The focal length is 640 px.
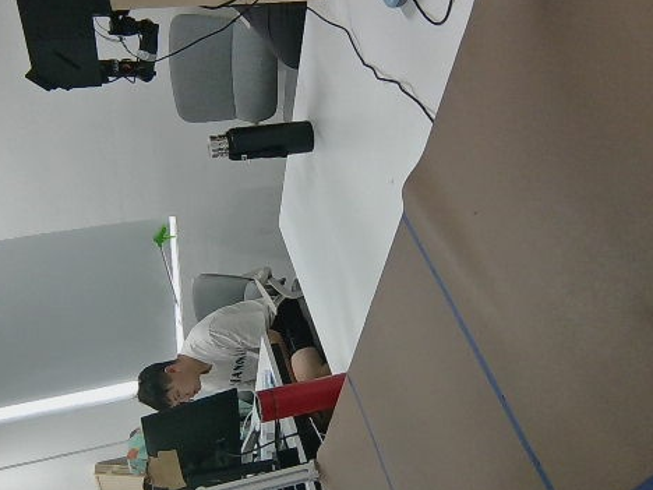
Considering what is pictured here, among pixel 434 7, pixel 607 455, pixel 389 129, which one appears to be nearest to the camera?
pixel 607 455

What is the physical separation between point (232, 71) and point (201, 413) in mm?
1380

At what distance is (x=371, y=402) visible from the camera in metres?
1.02

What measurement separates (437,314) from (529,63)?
0.32 m

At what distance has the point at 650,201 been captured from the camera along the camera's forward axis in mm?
445

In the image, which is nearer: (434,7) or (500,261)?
(500,261)

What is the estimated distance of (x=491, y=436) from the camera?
0.69m

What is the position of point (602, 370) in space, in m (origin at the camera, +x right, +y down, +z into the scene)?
(0.216, 0.099, 0.514)

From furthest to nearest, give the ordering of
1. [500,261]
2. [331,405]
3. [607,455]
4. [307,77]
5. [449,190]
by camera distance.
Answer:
[307,77] > [331,405] > [449,190] > [500,261] > [607,455]

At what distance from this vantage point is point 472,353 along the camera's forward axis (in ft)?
2.30

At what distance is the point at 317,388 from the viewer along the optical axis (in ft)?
4.26

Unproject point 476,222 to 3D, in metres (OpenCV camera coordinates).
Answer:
(0.150, -0.022, 0.654)

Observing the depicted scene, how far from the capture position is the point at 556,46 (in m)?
0.51

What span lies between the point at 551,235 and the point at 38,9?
3.098 feet

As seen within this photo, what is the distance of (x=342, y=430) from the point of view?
1186 mm

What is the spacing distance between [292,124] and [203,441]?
1235 millimetres

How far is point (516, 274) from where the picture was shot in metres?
0.60

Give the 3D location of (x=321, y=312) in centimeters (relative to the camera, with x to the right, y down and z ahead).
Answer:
(-1.2, 16.2, 155.2)

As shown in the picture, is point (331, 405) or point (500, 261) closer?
point (500, 261)

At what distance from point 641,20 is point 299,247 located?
1.26 meters

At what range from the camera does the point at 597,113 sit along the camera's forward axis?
478 mm

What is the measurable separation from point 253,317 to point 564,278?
7.957 ft

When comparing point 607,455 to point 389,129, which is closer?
point 607,455
